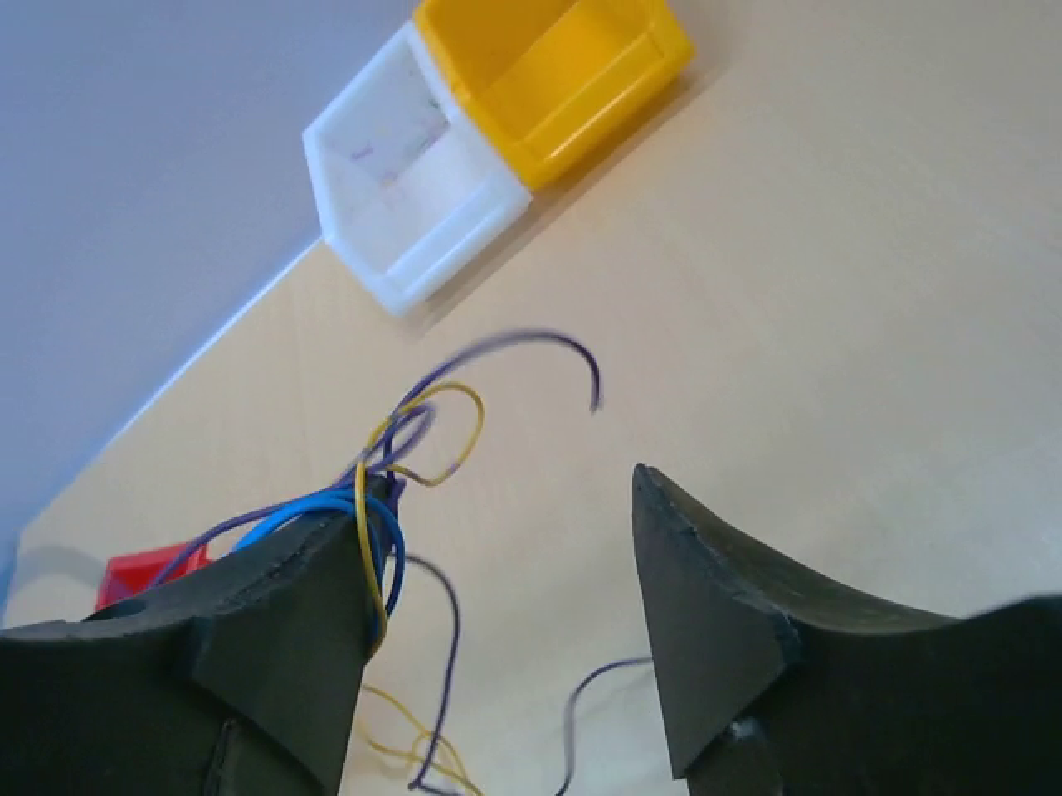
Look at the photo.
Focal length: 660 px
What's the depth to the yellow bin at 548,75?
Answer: About 471 mm.
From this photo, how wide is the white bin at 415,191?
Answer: It measures about 120 mm.
